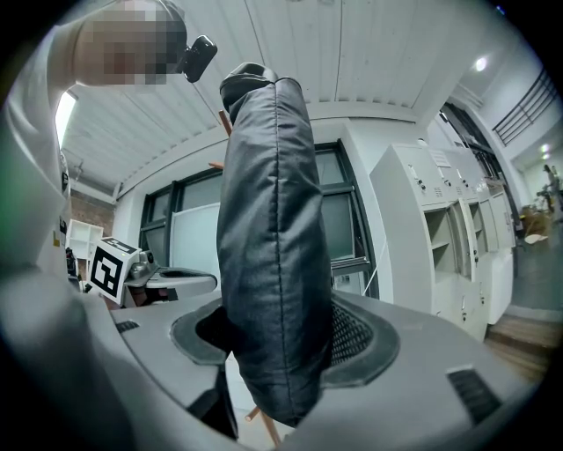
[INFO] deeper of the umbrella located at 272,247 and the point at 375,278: the point at 375,278
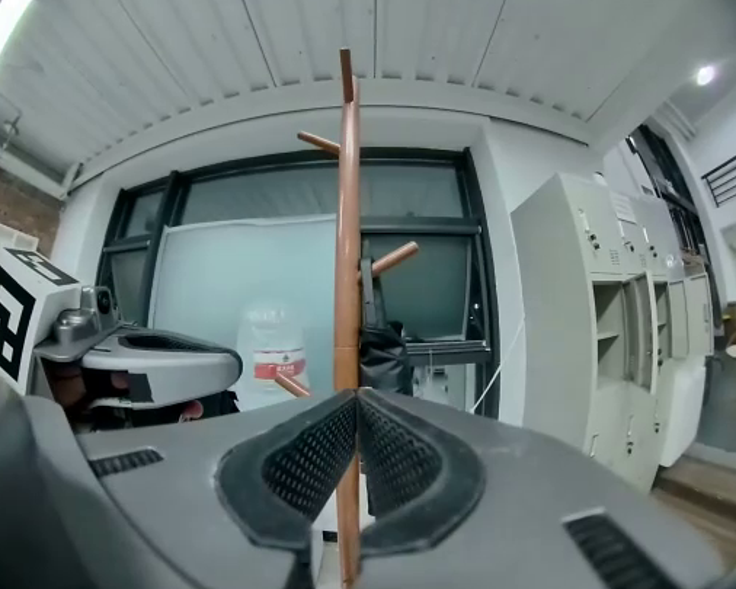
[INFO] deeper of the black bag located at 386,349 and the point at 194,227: the point at 194,227
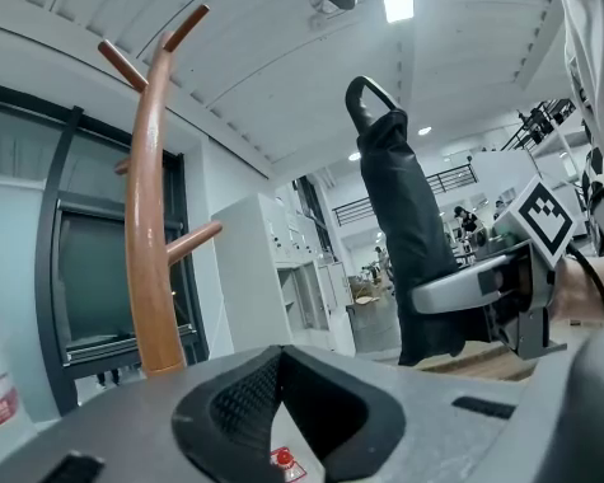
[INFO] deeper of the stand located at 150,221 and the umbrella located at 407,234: the umbrella
